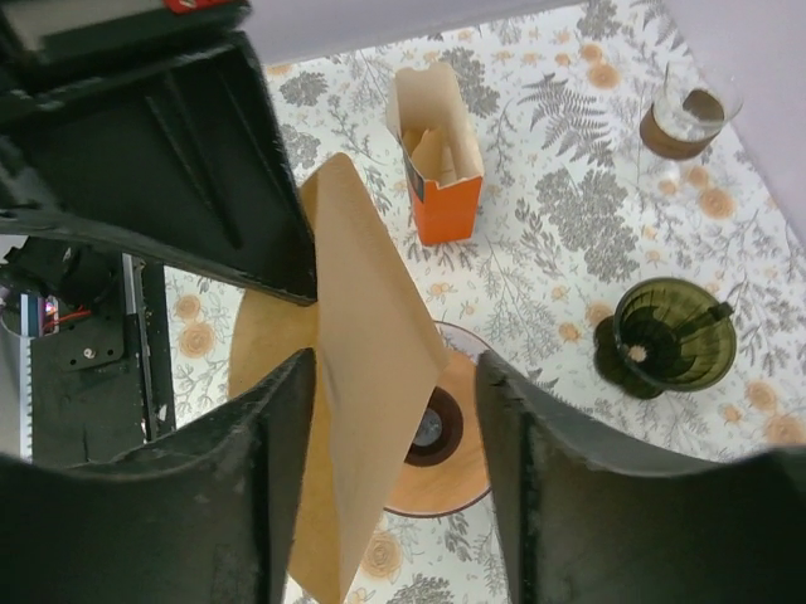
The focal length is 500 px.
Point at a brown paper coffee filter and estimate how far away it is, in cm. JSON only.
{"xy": [373, 336], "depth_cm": 17.2}
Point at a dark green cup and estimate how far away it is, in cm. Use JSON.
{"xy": [668, 339], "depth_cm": 48.9}
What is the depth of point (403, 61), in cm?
65.3
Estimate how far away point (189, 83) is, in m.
0.126
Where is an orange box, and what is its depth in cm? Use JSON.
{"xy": [426, 112], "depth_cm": 48.1}
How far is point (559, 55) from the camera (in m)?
0.646
